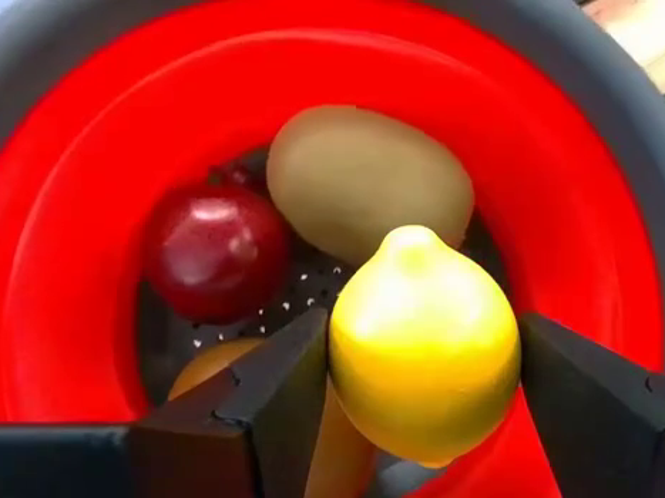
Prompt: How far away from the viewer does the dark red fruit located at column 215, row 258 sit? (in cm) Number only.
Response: 13.7

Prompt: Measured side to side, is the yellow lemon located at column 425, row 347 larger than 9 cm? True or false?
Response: false

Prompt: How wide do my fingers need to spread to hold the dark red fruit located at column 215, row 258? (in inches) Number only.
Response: 1.7

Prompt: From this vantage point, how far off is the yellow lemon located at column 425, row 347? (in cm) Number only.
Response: 8.4

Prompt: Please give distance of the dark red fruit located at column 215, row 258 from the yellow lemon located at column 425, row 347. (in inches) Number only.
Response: 3.1

